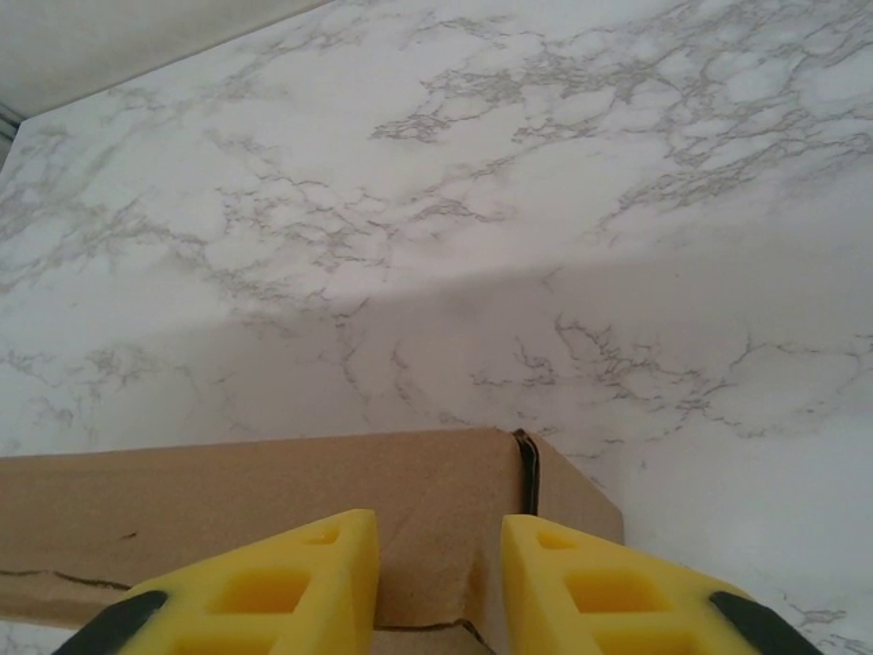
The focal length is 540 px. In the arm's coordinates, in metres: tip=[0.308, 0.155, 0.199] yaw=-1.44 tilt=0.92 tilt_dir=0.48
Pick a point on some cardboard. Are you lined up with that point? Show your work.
Cardboard: at (96, 524)
Going straight down, the gripper lands at: (459, 541)
Error right in the image: about -0.124 m
Error up in the image: about 0.006 m
Image right, in the arm's axes = (cos(yaw), sin(yaw)) = (cos(-1.44), sin(-1.44)) = (0.130, -0.991)
Image up, in the arm's axes = (-sin(yaw), cos(yaw)) = (0.991, 0.130)
Move = error right * image right + error up * image up = -0.124 * (0.130, -0.991) + 0.006 * (0.991, 0.130) = (-0.010, 0.124) m
Target = tip + move = (0.308, 0.155) + (-0.010, 0.124) = (0.298, 0.279) m
Length of the move = sqrt((-0.010)^2 + 0.124^2) = 0.124 m
Lined up (within 0.02 m)? 0.124 >= 0.02, so no
